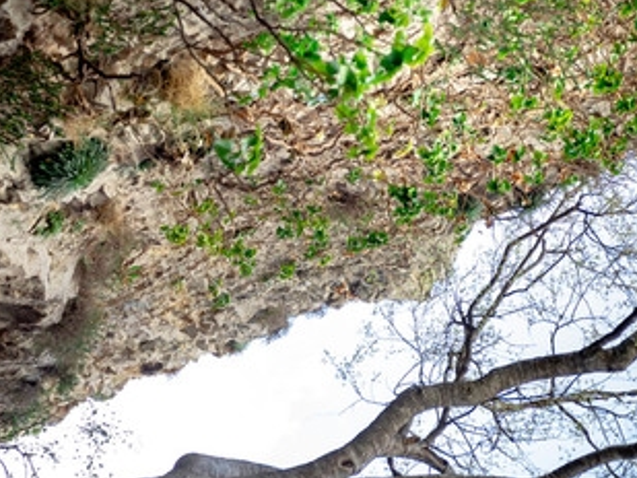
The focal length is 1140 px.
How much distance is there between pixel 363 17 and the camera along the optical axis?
22.0 feet

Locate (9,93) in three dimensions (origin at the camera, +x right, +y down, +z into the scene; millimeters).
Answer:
(-1825, -855, 6832)

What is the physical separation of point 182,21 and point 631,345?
5.81 meters

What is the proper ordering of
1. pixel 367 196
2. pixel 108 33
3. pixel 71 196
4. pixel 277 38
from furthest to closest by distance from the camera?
pixel 367 196, pixel 71 196, pixel 108 33, pixel 277 38

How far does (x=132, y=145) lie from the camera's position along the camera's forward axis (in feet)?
25.8

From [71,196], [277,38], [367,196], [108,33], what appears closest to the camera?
[277,38]

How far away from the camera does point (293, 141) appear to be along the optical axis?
8435 mm

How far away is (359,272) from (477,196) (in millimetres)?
1650

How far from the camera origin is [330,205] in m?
9.67

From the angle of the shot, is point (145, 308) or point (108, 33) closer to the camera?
point (108, 33)

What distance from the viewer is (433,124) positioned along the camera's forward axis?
8071 millimetres

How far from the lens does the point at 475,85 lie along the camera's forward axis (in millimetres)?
8490

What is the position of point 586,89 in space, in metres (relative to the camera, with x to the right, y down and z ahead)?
(2.13, -1.18, 9.01)

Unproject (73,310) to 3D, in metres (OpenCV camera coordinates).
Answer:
(-2.10, 0.61, 9.81)

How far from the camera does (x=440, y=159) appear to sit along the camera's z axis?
7.91 m

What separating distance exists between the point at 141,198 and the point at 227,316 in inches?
115

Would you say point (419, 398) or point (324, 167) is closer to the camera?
point (324, 167)

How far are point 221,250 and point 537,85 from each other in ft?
8.99

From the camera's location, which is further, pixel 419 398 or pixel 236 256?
pixel 419 398

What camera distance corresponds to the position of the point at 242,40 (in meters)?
6.70

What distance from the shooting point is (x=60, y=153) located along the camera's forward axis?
295 inches

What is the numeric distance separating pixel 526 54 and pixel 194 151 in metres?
2.41

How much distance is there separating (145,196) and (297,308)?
3570 mm
